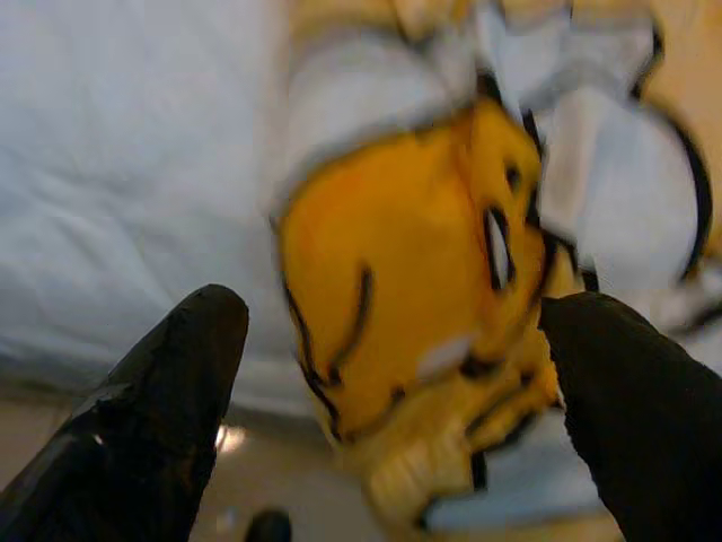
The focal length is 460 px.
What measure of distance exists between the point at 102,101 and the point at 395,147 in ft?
0.467

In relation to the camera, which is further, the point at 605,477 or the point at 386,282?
the point at 386,282

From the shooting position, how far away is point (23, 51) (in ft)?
0.702

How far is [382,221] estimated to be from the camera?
0.569ft

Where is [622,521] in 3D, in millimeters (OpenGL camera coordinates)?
(44, -42, -74)

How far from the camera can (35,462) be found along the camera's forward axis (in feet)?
0.180

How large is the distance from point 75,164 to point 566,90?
0.217 metres

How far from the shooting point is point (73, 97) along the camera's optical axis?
0.691ft

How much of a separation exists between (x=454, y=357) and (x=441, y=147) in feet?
0.288

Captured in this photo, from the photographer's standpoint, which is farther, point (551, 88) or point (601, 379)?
point (551, 88)

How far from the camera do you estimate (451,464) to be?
0.193m

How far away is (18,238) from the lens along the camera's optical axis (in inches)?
8.32

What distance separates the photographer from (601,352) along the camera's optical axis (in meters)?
0.080

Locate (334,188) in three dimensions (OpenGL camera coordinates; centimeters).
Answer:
(-0.9, 3.0, -17.4)

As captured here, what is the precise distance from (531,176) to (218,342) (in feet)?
0.432

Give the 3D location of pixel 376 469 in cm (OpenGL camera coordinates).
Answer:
(0.8, -9.5, -21.2)

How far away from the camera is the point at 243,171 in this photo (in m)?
0.204

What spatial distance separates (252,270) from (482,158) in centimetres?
11.0

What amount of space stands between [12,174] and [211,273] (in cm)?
10.2

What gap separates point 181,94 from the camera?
0.211 m
